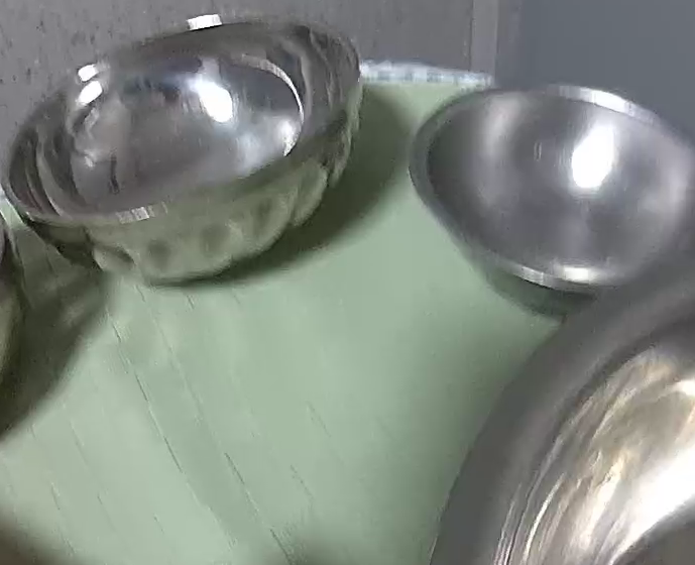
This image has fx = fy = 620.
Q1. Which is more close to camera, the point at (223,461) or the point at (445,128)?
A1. The point at (223,461).

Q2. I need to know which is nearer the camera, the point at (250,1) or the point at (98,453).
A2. the point at (98,453)

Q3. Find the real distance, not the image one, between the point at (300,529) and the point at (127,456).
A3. Looks like 8.0 cm.

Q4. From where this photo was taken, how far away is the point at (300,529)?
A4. I'd say 21.4 cm.

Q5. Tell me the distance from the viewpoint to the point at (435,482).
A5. Roughly 22.0 cm.

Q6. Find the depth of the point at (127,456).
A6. About 24.0 cm from the camera.

